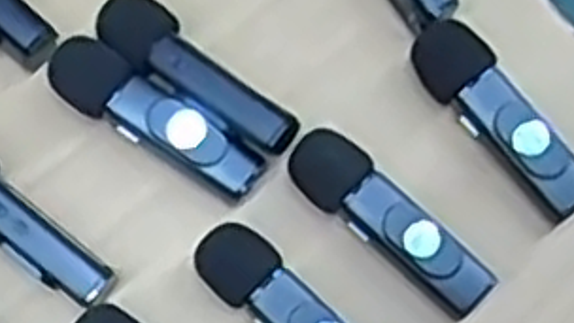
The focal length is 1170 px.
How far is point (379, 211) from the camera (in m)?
0.31
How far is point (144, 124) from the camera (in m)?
0.32
